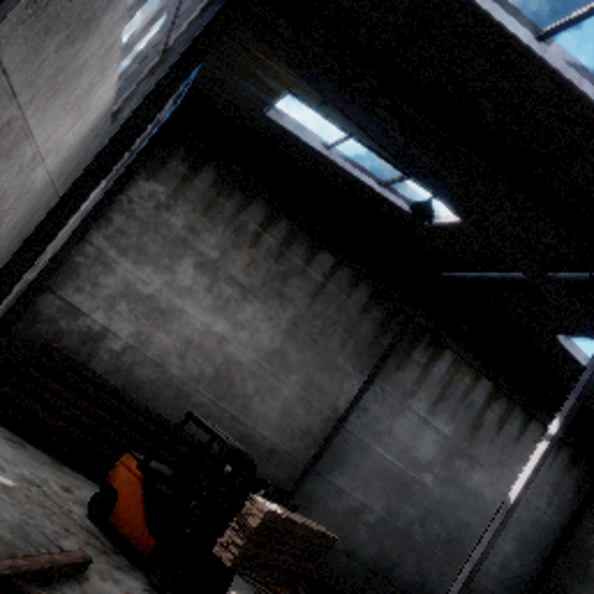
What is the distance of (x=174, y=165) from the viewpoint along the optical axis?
59.2ft

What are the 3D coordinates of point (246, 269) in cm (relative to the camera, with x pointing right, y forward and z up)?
(-114, 1858, 70)

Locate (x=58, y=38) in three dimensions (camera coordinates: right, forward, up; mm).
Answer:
(-1176, 3881, 1315)

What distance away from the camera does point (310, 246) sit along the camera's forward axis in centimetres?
1897

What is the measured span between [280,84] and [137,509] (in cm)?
781

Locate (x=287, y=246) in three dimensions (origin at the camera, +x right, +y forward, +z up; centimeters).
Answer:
(-12, 1882, 130)

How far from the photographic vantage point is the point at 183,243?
18172mm

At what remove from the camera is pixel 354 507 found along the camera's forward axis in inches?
768

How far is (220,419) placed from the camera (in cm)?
1855

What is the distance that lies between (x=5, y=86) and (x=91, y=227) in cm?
1416

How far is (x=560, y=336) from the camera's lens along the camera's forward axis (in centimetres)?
1746

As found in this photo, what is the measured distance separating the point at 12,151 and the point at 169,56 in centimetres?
448

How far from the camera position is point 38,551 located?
33.7 ft

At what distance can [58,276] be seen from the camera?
17.5 metres

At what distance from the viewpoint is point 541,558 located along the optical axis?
2105 centimetres
